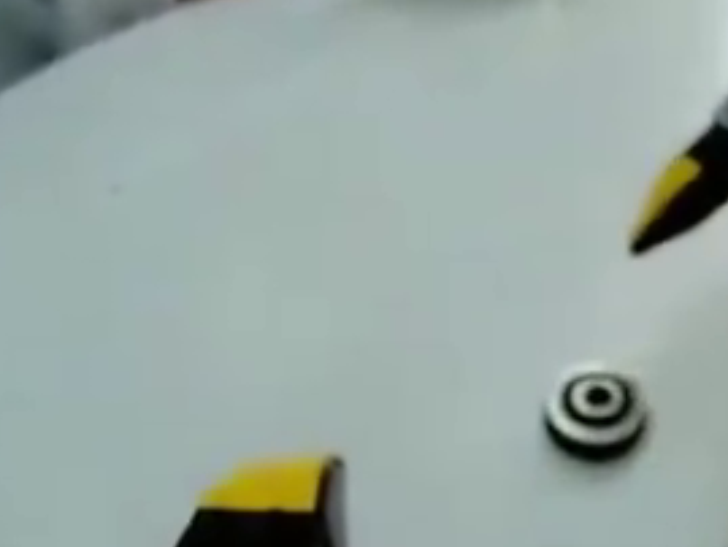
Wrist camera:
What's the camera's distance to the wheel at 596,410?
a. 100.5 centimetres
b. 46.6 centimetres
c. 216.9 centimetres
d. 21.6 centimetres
d
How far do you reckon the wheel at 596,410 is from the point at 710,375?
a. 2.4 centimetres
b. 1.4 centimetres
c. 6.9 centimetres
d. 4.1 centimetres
c
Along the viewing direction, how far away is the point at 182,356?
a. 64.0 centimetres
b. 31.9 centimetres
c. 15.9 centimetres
b
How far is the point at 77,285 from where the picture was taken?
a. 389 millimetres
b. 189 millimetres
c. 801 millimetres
a
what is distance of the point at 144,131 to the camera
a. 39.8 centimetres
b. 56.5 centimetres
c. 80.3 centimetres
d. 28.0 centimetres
b
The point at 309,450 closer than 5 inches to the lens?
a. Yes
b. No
b
